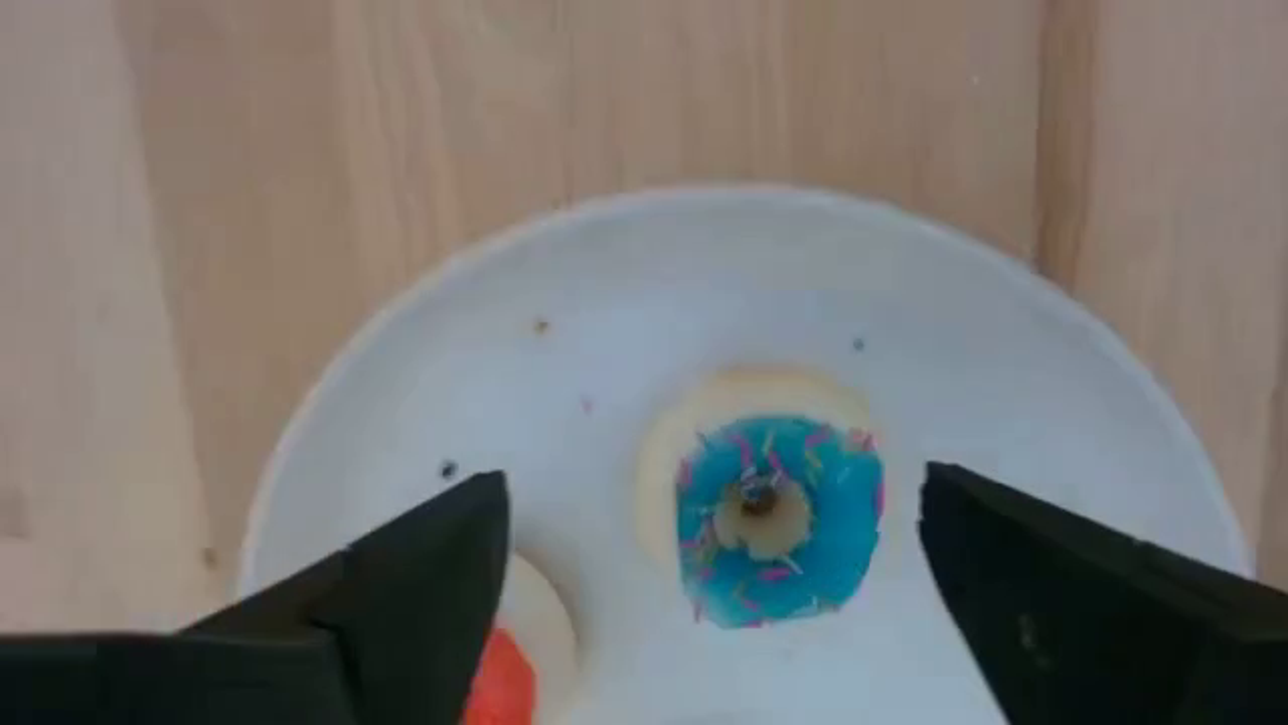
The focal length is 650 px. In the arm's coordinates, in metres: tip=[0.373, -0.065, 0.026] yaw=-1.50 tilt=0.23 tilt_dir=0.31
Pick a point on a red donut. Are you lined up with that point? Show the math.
Red donut: pixel (498, 681)
Spot straight below the gripper: (707, 466)
Gap right in the picture ≈ -0.041 m
Gap up in the picture ≈ -0.043 m
Picture right, in the arm's axes = (cos(yaw), sin(yaw)) = (cos(-1.50), sin(-1.50)) = (0.071, -0.997)
Picture up, in the arm's axes = (-sin(yaw), cos(yaw)) = (0.997, 0.071)
Move = gap right * picture right + gap up * picture up = -0.041 * (0.071, -0.997) + (-0.043) * (0.997, 0.071) = (-0.046, 0.038) m
Goal = tip + move = (0.373, -0.065) + (-0.046, 0.038) = (0.327, -0.027) m
Length of the move = sqrt((-0.046)^2 + 0.038^2) = 0.060 m
Lined up (within 0.02 m)? 0.060 >= 0.02, so no
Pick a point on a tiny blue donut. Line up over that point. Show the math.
Tiny blue donut: pixel (779, 512)
Spot straight below the gripper: (707, 466)
Gap right in the picture ≈ 0.013 m
Gap up in the picture ≈ -0.009 m
Picture right, in the arm's axes = (cos(yaw), sin(yaw)) = (cos(-1.50), sin(-1.50)) = (0.071, -0.997)
Picture up, in the arm's axes = (-sin(yaw), cos(yaw)) = (0.997, 0.071)
Move = gap right * picture right + gap up * picture up = 0.013 * (0.071, -0.997) + (-0.009) * (0.997, 0.071) = (-0.008, -0.014) m
Goal = tip + move = (0.373, -0.065) + (-0.008, -0.014) = (0.365, -0.079) m
Length of the move = sqrt((-0.008)^2 + (-0.014)^2) = 0.016 m
Lined up already (within 0.02 m)? 0.016 < 0.02, so yes
